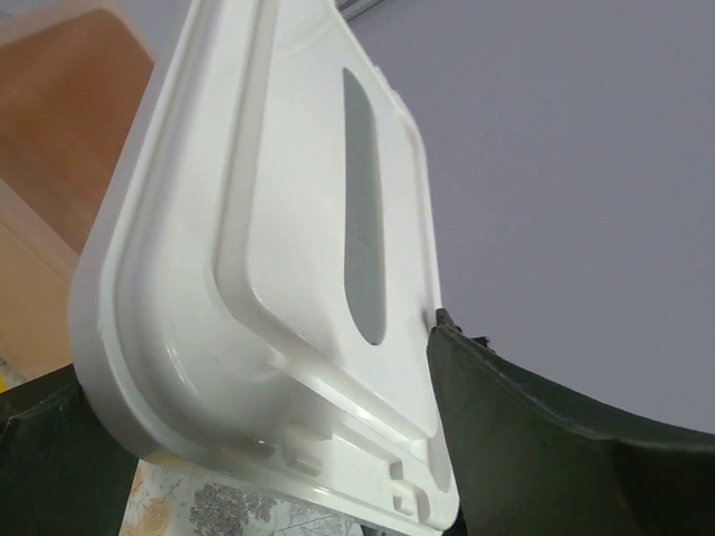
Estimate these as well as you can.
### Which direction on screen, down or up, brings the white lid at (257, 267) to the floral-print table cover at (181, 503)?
Down.

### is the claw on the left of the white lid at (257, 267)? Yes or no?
No.

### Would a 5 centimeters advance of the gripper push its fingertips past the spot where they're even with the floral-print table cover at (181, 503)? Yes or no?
Yes.

